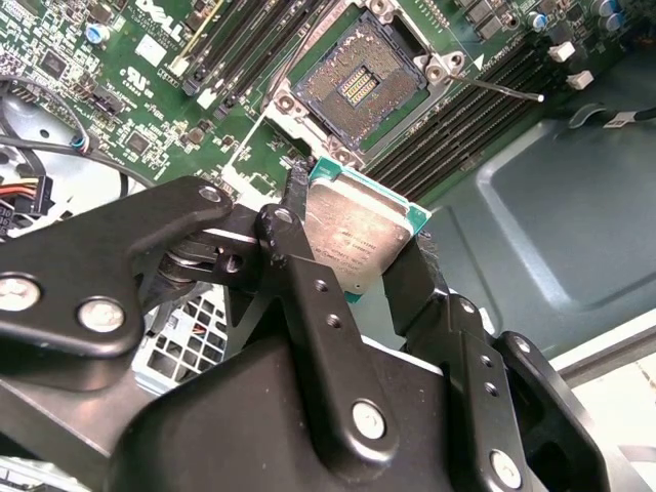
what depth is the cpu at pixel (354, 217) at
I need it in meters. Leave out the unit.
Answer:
0.141
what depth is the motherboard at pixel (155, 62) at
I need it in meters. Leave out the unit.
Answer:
0.225
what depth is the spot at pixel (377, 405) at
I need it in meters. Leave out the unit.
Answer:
0.068
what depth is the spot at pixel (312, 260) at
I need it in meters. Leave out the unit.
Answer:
0.100
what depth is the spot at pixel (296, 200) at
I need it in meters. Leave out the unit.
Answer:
0.127
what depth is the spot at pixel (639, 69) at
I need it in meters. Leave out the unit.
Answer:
0.209
